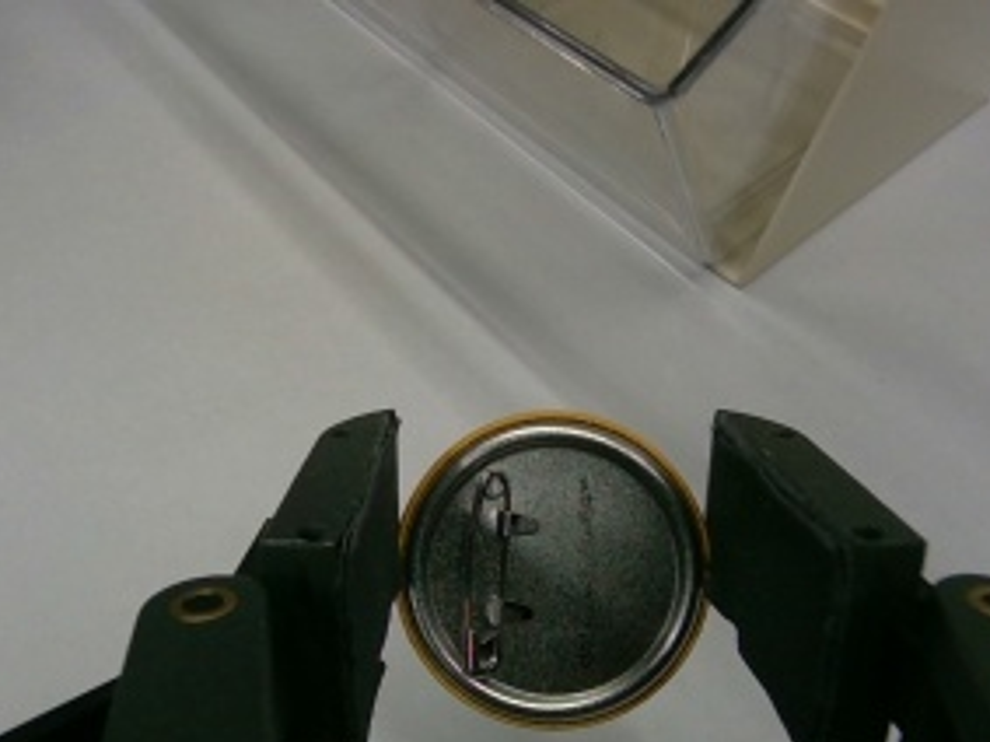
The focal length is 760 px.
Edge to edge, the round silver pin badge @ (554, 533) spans 0.04 m.
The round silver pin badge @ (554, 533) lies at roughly 0.09 m from the camera.
